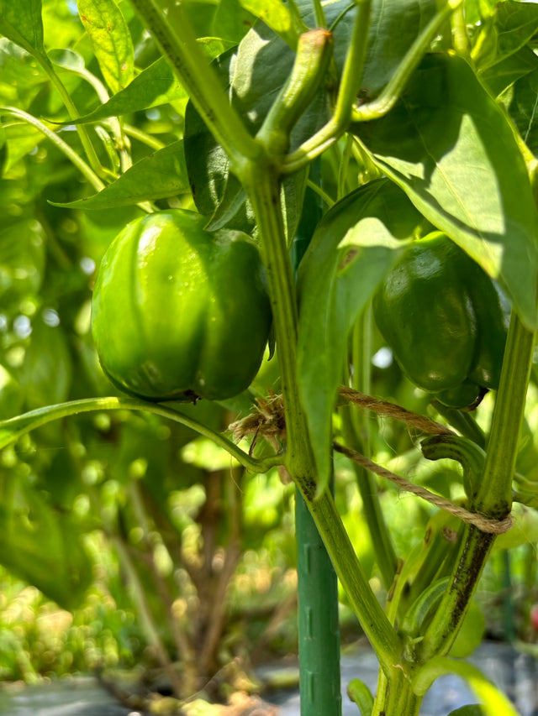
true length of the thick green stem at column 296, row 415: 20 cm
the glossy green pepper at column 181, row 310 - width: 8 cm
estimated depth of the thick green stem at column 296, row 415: 42 cm
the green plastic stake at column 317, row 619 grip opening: 2 cm
